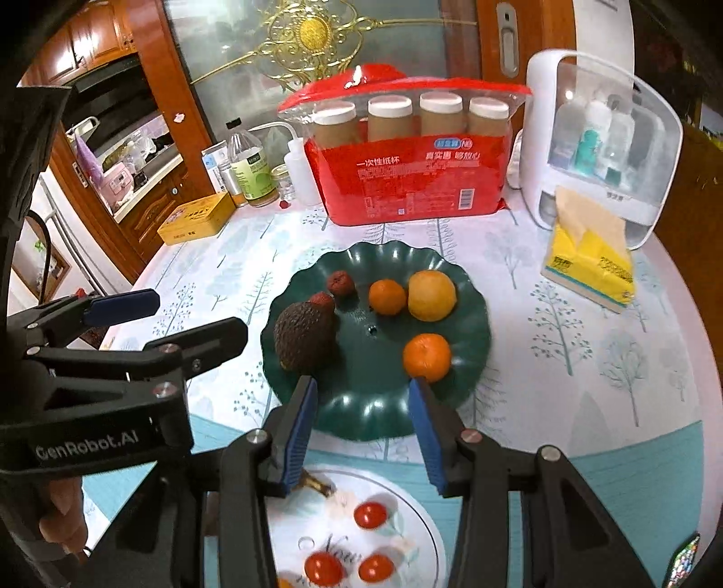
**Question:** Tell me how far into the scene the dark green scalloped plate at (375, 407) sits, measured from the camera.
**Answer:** The dark green scalloped plate at (375, 407) sits about 24.5 centimeters away.

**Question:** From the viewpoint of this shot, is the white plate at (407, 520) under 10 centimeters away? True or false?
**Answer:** false

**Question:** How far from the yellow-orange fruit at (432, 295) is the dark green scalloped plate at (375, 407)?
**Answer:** Close to 12.0 centimeters.

